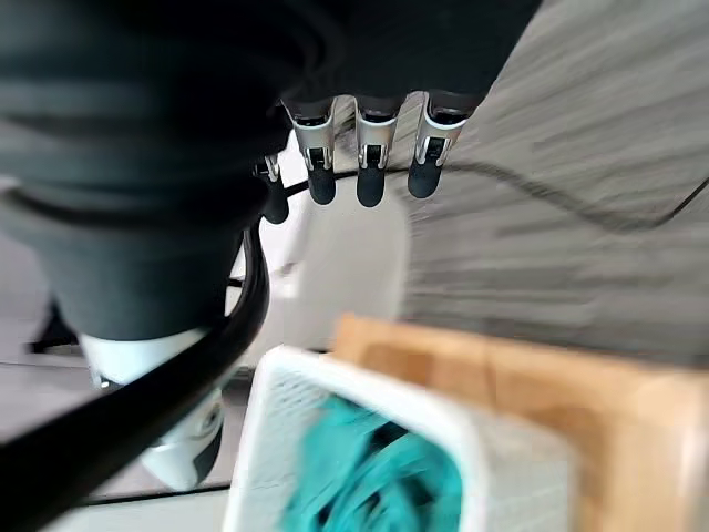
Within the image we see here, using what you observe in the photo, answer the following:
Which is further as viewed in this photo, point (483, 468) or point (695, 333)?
point (695, 333)

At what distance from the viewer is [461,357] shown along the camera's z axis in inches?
13.04

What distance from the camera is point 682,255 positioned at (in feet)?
1.72

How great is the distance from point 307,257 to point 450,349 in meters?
0.45

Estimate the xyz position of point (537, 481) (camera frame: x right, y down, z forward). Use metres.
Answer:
(0.117, 0.117, 0.204)

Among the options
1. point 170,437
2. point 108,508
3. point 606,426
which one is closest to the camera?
point 170,437

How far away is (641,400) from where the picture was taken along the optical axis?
223 mm

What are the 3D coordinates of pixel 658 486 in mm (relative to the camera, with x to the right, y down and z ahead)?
(196, 124, 209)

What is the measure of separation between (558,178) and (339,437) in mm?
677

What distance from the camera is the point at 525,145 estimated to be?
0.77 meters

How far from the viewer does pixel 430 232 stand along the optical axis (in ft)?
3.10

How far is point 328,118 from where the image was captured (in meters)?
0.12

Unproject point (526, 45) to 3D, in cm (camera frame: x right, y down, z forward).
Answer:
(43.8, -54.6, 80.5)

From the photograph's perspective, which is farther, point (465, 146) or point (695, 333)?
point (465, 146)

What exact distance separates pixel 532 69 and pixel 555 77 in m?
0.07

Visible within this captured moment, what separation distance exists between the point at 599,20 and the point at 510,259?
0.50 metres

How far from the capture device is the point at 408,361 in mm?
386

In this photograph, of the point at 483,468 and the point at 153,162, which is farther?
the point at 483,468

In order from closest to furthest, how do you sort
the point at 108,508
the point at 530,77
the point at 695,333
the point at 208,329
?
the point at 208,329
the point at 108,508
the point at 695,333
the point at 530,77

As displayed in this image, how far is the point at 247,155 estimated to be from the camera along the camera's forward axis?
2.38 inches

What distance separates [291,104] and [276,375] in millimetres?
279

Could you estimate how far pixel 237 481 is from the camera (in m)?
0.34

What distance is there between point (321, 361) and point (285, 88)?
0.26 meters
